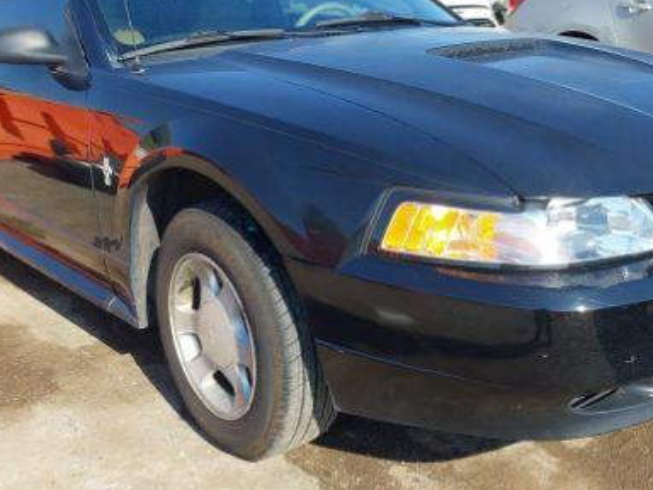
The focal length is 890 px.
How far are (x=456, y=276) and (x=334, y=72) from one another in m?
0.85

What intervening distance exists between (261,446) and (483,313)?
874 mm

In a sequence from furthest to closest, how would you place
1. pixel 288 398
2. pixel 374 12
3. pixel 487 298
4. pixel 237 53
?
pixel 374 12 → pixel 237 53 → pixel 288 398 → pixel 487 298

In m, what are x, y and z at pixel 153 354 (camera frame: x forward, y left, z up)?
(3.35, 0.63, -0.40)

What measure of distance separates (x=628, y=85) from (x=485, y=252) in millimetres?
882

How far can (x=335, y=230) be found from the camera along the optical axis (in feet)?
6.72

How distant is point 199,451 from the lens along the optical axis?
2696mm

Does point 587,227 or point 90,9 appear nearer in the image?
point 587,227

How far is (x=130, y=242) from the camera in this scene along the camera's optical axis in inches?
110

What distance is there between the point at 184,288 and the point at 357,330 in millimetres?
810

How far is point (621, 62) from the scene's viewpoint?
277 centimetres

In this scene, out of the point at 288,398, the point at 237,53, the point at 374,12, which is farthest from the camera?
the point at 374,12

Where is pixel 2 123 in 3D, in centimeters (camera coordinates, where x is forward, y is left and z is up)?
(334, 119, 45)

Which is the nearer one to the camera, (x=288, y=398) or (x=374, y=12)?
(x=288, y=398)

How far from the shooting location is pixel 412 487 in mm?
2465

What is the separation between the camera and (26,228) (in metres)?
3.48

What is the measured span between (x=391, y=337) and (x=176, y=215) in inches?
35.5

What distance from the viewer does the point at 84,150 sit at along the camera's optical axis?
2.86 meters

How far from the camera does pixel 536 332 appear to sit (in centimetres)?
185

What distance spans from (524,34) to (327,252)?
5.19 ft

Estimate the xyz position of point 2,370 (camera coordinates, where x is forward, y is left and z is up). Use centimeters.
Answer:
(332, 117, -45)

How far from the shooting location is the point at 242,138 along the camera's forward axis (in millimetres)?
2284
